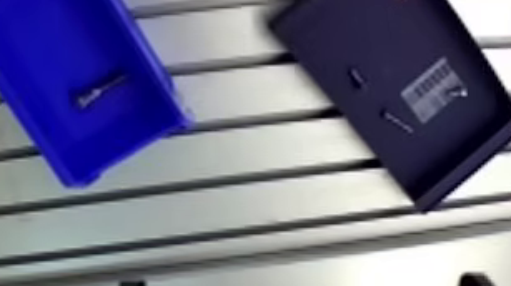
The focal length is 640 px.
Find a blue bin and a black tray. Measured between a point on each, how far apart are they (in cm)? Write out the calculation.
Blue bin: at (49, 30), depth: about 47.8 cm
Black tray: at (383, 47), depth: about 48.9 cm
Difference across the image: about 26.7 cm
Depth difference = 48.9 - 47.8 = 1.1 cm
Distance = sqrt(difference across the image^2 + depth difference^2) = sqrt(26.7^2 + 1.1^2) = 26.7 cm
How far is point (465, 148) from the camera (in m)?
0.522
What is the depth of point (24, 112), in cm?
43.3
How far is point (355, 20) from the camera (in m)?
0.481
